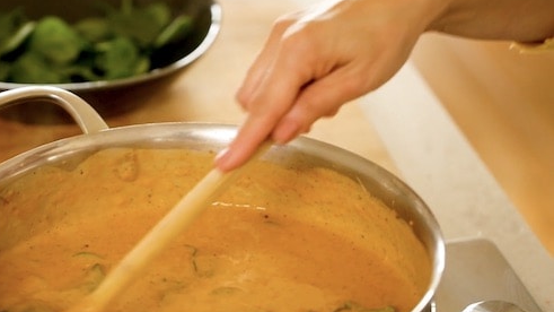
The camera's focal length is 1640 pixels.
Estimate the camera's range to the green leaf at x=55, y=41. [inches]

I'd say 51.8 in.

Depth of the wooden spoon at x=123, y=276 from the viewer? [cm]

Roughly 92.8 cm from the viewpoint.

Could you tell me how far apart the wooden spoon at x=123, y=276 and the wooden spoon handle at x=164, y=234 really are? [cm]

I'd say 3.3 cm.

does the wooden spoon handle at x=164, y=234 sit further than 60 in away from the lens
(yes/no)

No.

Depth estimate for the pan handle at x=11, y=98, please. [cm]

About 102.1 cm from the camera.

